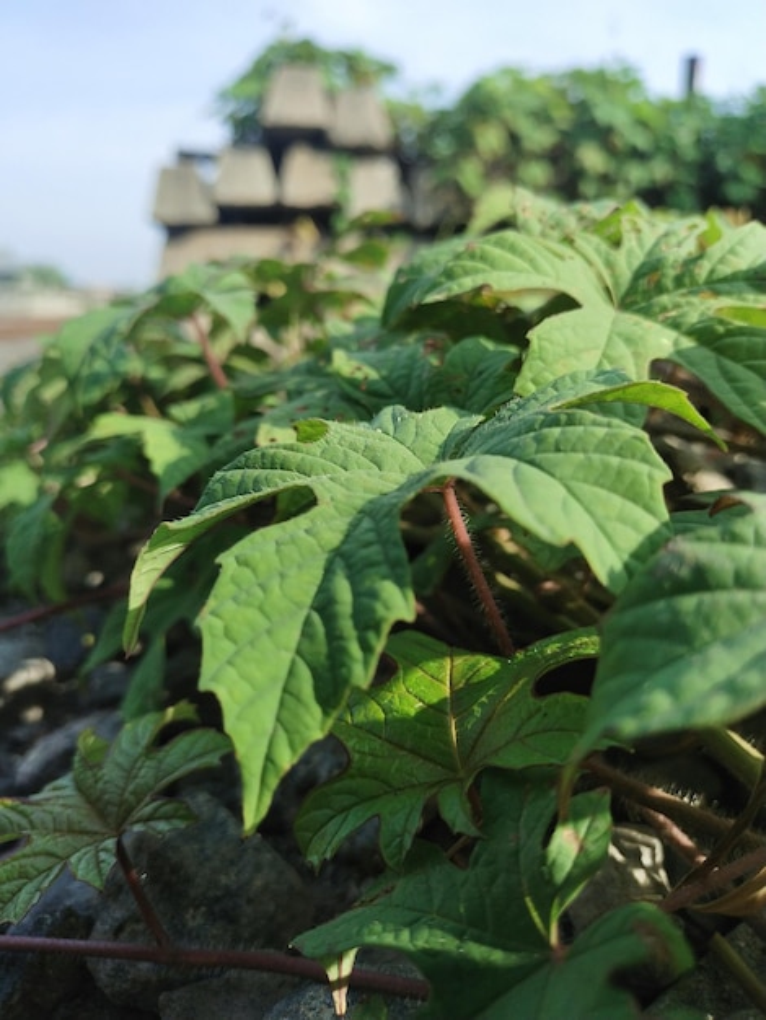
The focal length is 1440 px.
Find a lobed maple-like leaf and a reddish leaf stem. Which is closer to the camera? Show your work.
Lobed maple-like leaf: at (510, 918), depth: about 29.4 cm
Reddish leaf stem: at (475, 569), depth: about 33.2 cm
Compare the depths: 29.4 < 33.2
Closer: lobed maple-like leaf
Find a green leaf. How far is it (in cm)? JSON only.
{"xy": [360, 562], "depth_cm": 28.7}
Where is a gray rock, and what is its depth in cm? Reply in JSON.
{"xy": [199, 901], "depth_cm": 39.4}
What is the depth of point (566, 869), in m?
0.29
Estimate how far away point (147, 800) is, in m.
0.37
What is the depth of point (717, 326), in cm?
39.1
